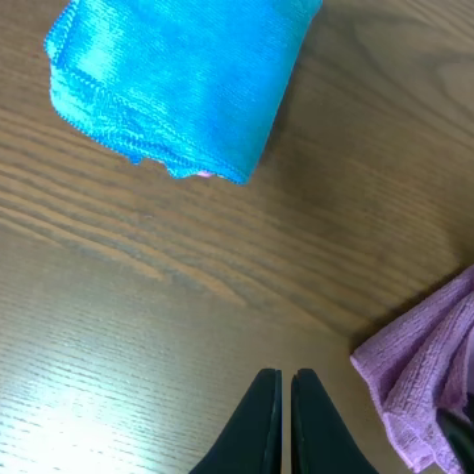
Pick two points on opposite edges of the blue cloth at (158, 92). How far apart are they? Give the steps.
Real span ≈ 13.7 cm
Opposite edges: (52, 92), (283, 92)
Span in the image = 283 - 52 = 231 px
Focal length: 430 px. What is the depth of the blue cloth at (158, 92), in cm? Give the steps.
Depth = focal length * real span / span in the image = 430 * 13.7 / 231 = 25.5 cm
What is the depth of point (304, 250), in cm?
34.5
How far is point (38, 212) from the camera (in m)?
0.304
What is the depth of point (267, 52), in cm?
27.2
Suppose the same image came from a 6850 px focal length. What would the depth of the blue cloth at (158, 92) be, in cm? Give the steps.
Depth = focal length * real span / span in the image = 6850 * 13.7 / 231 = 406.3 cm
